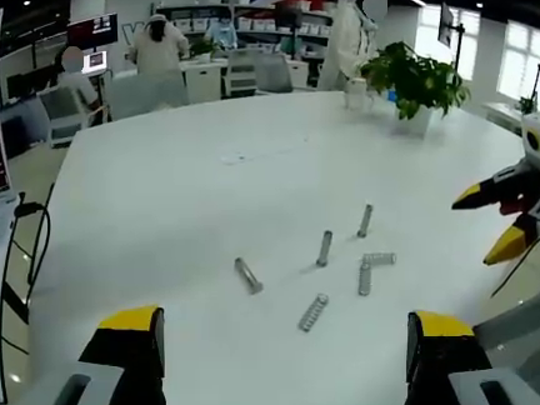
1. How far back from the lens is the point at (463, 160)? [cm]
70.6 cm
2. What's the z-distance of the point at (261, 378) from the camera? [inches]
9.2 in
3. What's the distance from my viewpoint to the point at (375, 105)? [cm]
121.8 cm
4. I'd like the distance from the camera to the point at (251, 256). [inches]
14.9 in
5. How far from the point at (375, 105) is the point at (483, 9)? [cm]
540.5 cm
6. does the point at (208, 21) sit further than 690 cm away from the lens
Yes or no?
no
